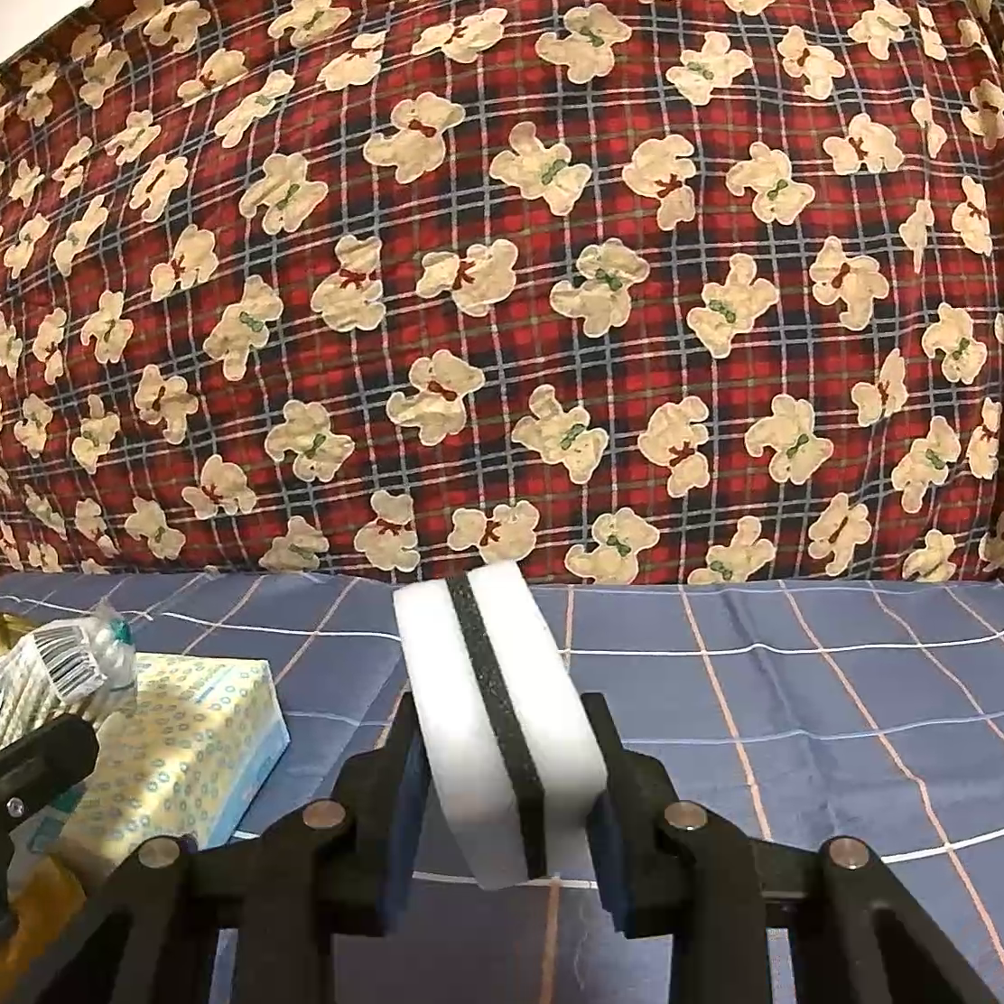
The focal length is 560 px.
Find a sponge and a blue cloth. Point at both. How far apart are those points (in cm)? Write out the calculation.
Sponge: at (514, 753), depth ~ 8.4 cm
Blue cloth: at (940, 724), depth ~ 23.5 cm
Difference in the image plane ~ 26.1 cm
Depth difference = 23.5 - 8.4 = 15.1 cm
Distance = sqrt(difference in the image plane**2 + depth difference**2) = sqrt(26.1**2 + 15.1**2) = 30.2 cm
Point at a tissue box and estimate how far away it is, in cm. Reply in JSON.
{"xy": [182, 765], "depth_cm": 17.4}
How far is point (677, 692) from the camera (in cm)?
30.2
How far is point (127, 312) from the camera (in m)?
0.375
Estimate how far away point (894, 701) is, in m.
0.264
